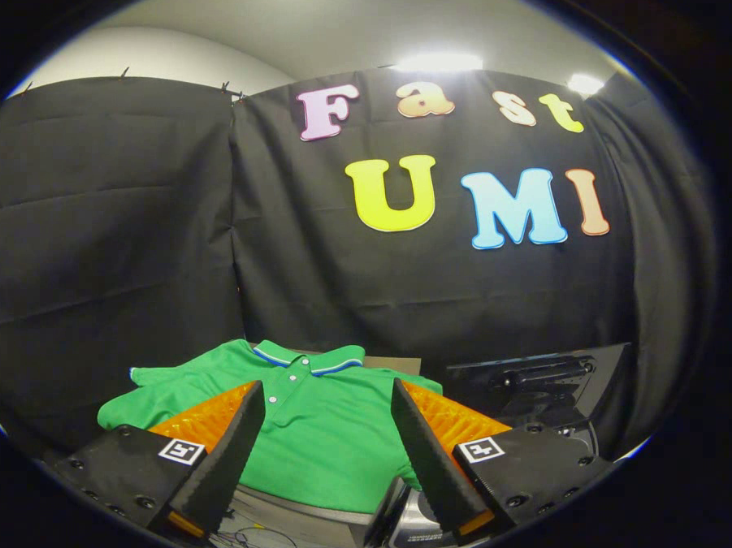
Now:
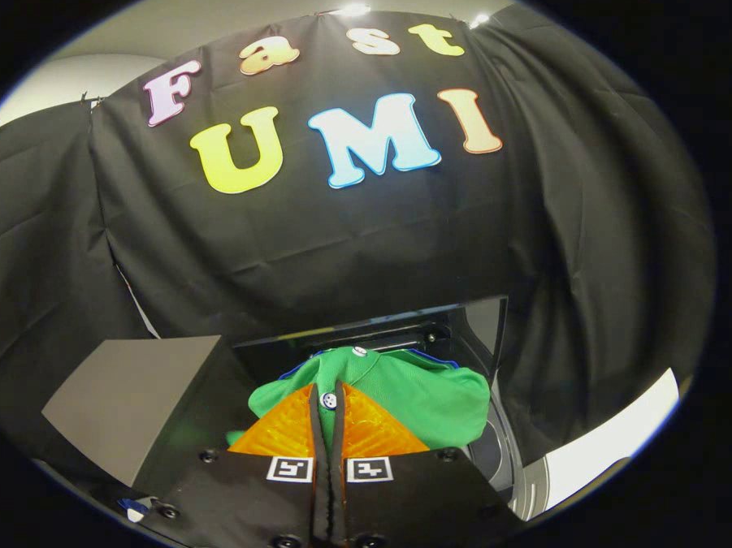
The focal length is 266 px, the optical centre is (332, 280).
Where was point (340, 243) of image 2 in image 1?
[469, 299]
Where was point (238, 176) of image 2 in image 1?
[389, 215]
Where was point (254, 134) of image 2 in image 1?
[411, 178]
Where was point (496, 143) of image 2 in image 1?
[605, 226]
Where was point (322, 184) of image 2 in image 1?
[465, 242]
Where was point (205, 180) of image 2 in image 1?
[355, 210]
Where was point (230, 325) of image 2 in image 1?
hidden
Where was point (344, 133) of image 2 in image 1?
[492, 198]
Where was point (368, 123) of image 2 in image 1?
[513, 193]
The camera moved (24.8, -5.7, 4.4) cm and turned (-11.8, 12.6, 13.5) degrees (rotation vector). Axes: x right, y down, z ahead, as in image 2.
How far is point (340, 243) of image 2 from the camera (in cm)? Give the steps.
Same point in image 1: (469, 299)
Lens distortion: too large to triangulate
Depth ≈ 87.7 cm
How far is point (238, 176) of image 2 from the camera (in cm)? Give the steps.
Same point in image 1: (389, 215)
Lens distortion: too large to triangulate
Depth ≈ 82.0 cm
